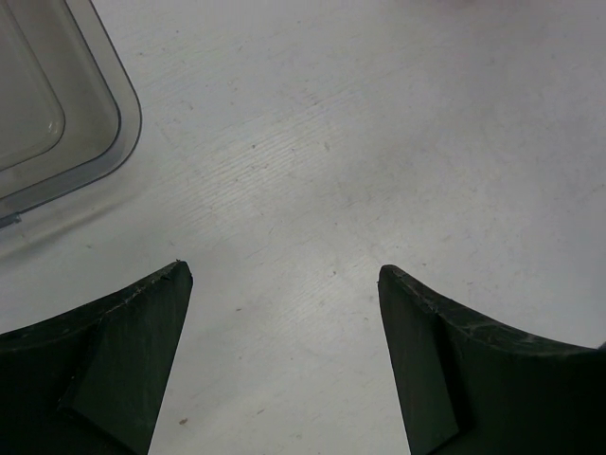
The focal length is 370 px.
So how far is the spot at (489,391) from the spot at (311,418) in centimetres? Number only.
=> 31.5
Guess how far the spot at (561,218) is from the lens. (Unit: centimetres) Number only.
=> 41.1
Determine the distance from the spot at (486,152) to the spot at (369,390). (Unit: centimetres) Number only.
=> 27.1
